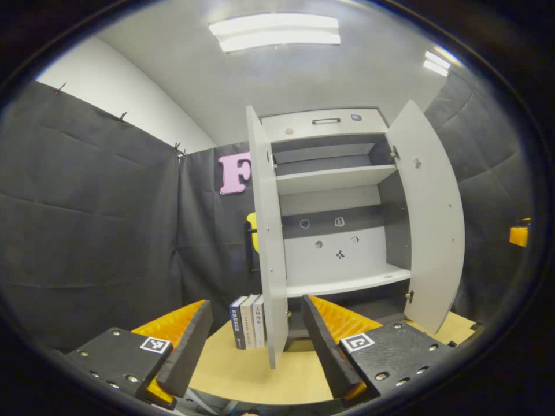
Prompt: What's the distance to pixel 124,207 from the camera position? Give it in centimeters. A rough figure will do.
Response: 85 centimeters

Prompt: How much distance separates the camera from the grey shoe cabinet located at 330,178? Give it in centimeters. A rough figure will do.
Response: 62 centimeters

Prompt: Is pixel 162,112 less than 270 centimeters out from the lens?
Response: yes

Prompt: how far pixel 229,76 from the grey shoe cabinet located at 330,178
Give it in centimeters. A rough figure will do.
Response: 187 centimeters

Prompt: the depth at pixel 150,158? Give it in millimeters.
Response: 1111 millimeters

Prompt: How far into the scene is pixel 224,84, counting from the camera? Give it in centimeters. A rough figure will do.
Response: 160 centimeters

